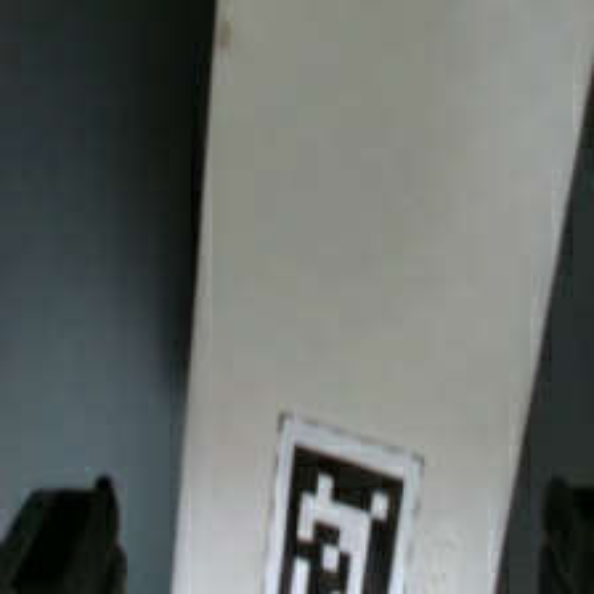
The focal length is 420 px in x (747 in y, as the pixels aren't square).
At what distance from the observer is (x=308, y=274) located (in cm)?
6.9

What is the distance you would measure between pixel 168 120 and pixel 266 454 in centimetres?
5.1

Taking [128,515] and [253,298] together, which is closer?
[253,298]

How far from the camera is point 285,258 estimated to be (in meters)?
0.069

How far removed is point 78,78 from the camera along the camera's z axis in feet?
0.313

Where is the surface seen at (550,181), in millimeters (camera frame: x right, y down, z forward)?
(39, -10, 66)

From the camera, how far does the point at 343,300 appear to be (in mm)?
69

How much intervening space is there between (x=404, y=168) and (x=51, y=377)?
0.296ft

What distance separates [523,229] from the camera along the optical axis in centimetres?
6.7

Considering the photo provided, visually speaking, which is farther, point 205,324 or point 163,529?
point 163,529

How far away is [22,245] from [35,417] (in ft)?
0.081

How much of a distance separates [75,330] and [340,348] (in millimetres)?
70

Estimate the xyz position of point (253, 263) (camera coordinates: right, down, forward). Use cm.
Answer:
(-0.8, -0.3, 6.9)

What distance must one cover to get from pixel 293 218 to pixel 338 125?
11 millimetres

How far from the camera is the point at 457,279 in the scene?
0.224ft

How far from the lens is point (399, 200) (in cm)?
6.7

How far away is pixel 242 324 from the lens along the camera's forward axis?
70 millimetres

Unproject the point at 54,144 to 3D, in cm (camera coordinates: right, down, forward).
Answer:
(-5.7, -1.9, 9.7)

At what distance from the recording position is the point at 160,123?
0.316 feet

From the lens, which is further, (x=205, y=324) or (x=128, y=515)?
(x=128, y=515)
